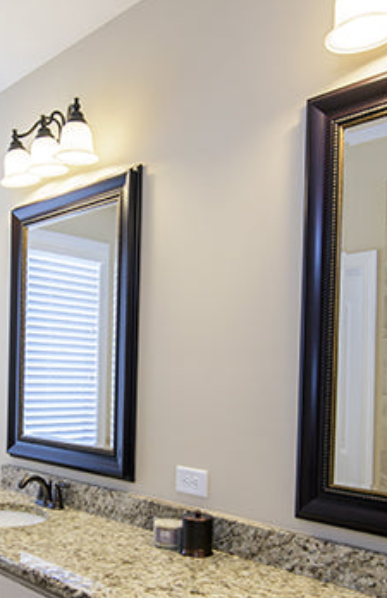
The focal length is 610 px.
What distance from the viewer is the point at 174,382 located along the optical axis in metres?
1.89

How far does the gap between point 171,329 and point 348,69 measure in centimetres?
81

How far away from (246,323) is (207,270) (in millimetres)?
222

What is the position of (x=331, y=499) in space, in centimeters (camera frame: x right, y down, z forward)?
(33, 49, 148)

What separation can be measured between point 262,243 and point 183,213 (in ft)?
1.05

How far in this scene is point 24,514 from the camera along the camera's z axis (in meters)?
2.12

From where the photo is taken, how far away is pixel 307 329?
159 centimetres

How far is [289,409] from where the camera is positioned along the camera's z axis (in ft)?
5.32

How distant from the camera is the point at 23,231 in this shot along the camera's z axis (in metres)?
2.56

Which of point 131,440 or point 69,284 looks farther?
point 69,284

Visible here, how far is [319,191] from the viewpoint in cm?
163

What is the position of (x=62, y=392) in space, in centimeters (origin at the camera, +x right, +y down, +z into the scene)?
(-50, 36, 226)

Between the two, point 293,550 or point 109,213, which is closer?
point 293,550

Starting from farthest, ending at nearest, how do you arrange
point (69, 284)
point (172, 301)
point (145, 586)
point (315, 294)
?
point (69, 284)
point (172, 301)
point (315, 294)
point (145, 586)

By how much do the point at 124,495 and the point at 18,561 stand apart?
0.56 metres

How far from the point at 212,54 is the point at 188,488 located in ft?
4.20

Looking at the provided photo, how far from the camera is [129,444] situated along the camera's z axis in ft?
6.41

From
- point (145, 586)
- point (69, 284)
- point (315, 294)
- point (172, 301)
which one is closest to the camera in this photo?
point (145, 586)

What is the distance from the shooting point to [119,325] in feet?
6.78

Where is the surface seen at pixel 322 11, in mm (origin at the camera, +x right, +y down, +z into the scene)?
(303, -692, 1741)

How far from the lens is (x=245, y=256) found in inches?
70.3

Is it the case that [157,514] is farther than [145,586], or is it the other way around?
[157,514]

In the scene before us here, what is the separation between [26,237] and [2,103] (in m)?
0.68
